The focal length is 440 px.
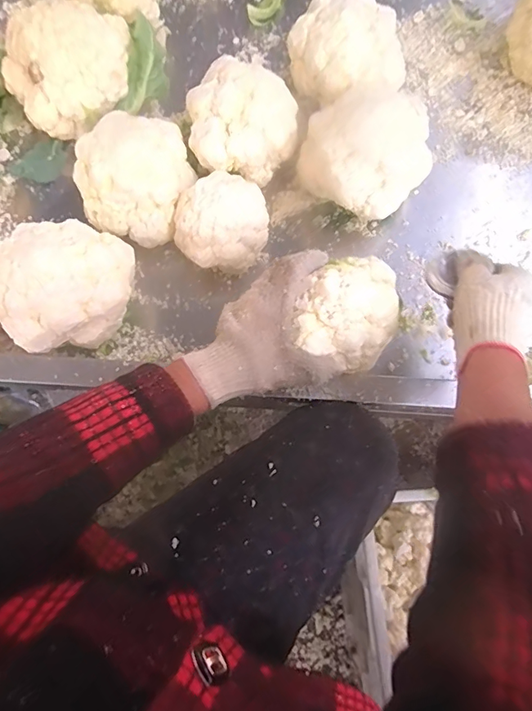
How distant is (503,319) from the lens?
0.37 m

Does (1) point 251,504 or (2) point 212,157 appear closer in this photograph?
(1) point 251,504

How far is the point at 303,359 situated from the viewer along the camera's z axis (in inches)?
16.38

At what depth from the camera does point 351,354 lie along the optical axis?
0.45 meters

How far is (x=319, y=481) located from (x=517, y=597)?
8.06 inches

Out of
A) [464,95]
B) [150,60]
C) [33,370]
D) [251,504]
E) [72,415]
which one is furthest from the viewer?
[464,95]

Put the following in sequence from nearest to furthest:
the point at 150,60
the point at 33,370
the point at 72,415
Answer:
the point at 72,415 → the point at 33,370 → the point at 150,60

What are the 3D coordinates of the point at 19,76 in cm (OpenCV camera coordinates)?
(-33.5, -37.9, 60.2)

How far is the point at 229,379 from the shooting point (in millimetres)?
416

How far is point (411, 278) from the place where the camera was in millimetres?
609

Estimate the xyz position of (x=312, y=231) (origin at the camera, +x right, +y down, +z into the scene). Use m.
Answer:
(0.066, -0.177, 0.635)

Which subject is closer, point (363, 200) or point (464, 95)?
point (363, 200)

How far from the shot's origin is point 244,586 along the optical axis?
16.02 inches

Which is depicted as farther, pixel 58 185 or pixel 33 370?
pixel 58 185

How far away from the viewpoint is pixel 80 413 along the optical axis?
0.37m

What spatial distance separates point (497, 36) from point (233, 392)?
76.6 centimetres

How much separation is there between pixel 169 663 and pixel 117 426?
0.19m

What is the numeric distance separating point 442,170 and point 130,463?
607mm

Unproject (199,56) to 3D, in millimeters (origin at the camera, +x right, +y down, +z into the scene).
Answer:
(-108, -482, 718)

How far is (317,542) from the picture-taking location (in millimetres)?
430

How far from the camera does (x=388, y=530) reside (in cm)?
71.2

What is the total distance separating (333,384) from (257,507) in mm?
160

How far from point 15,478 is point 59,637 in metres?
0.14
